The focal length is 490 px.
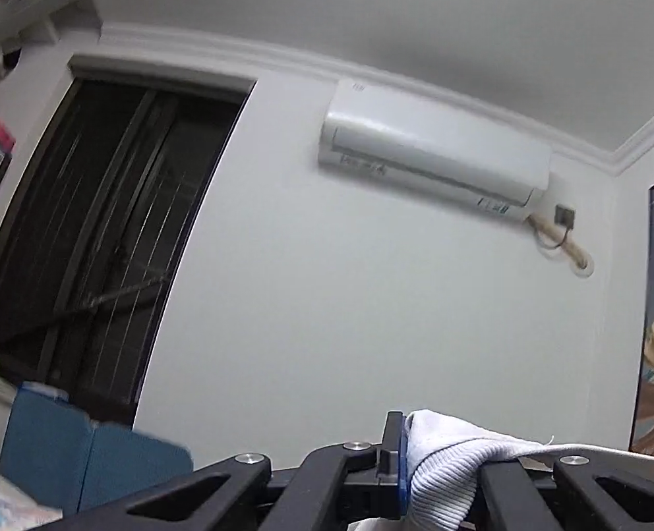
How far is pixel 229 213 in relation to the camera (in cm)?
176.9

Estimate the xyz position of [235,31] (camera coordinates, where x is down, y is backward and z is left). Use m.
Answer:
(-0.970, -1.862, 0.412)

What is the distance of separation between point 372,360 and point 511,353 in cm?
49.9

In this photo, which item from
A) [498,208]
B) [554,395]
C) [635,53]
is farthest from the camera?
[498,208]

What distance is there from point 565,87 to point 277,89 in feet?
3.704

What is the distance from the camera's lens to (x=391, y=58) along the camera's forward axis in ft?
5.889

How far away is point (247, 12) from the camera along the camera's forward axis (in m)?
1.734

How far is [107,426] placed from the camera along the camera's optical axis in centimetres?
147.6

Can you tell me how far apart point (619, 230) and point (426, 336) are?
2.987 ft

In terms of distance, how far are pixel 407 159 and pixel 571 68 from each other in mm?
693

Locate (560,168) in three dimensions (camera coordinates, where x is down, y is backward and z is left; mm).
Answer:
(-422, -1851, -949)

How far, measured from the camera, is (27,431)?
1.402 m

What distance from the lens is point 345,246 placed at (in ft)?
5.713

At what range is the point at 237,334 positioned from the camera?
1648 mm

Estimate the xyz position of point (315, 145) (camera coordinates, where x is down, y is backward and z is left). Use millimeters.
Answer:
(-462, -1859, 53)

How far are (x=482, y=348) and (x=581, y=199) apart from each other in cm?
77.1

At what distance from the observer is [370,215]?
5.822 feet

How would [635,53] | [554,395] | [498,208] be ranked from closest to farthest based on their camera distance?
[635,53], [554,395], [498,208]

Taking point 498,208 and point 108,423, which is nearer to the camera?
point 108,423

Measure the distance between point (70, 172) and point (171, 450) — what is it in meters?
1.259

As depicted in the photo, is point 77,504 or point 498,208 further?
point 498,208

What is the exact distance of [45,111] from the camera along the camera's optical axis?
1.956 metres

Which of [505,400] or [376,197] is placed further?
[376,197]
